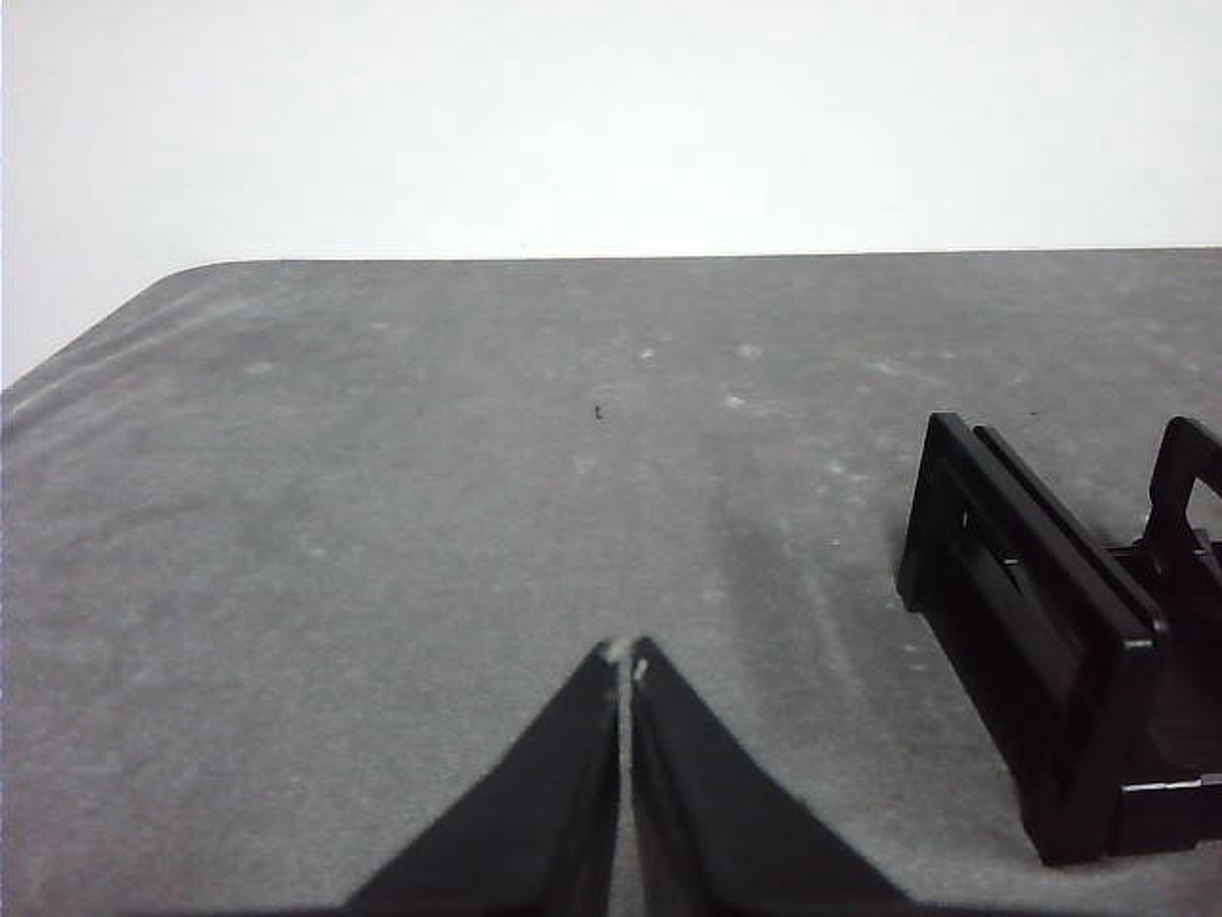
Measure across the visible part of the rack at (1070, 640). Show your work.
Real size ≈ 10.0 cm
Edges: (1058, 499), (1058, 866)
Size in pixels = 866 − 499 = 367 px
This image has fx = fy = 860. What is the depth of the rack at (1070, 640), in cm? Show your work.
Depth = focal length × real size / size in pixels = 860 × 10.0 / 367 = 23.4 cm
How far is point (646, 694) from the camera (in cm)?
10.3
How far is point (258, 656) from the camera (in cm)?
31.3
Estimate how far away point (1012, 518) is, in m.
0.249
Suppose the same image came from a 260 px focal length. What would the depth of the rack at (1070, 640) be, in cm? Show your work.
Depth = focal length × real size / size in pixels = 260 × 10.0 / 367 = 7.1 cm
